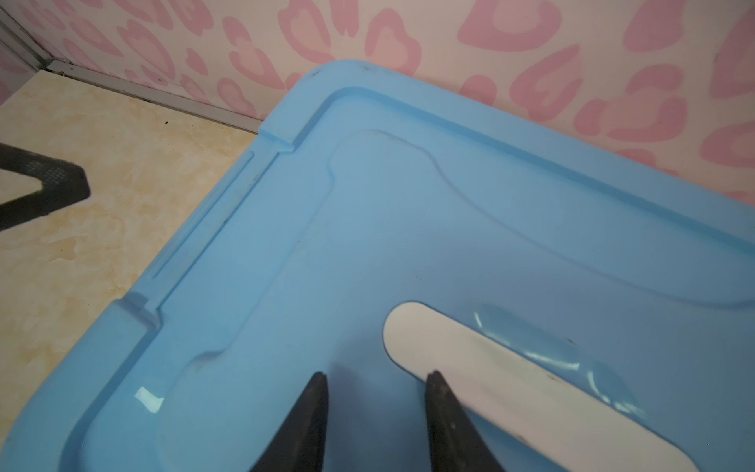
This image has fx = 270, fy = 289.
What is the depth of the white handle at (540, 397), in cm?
9.2
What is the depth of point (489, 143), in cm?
13.6
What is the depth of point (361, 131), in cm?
14.1
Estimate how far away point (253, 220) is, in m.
0.12
